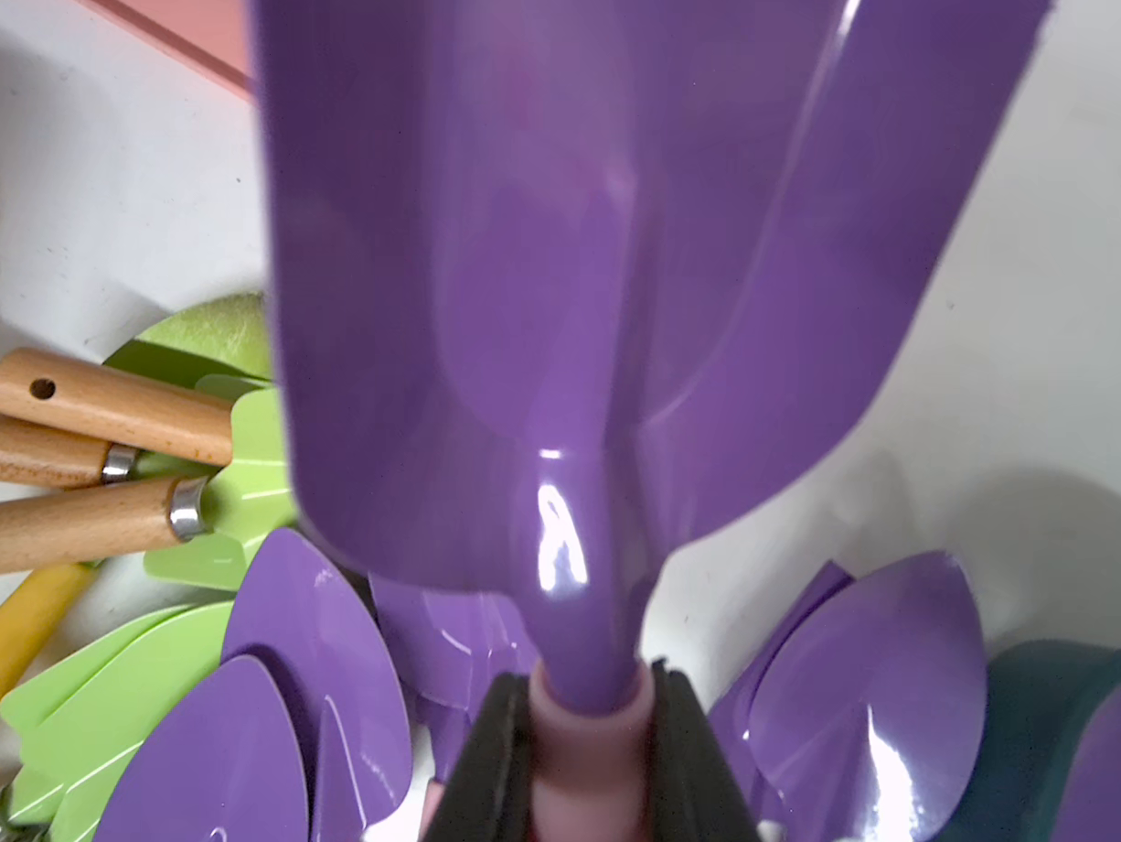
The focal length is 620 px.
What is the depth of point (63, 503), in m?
0.206
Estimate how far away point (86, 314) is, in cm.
25.4
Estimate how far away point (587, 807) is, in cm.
7.6
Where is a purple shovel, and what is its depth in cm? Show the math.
Pixel: (869, 706)
Edge pixels: (753, 754), (986, 676)
Apparent size = √((986 − 753)² + (754 − 676)²) = 246 px
Physical size ≈ 8.6 cm
Depth = focal length × physical size ÷ apparent size = 620 × 8.6 ÷ 246 = 21.7 cm
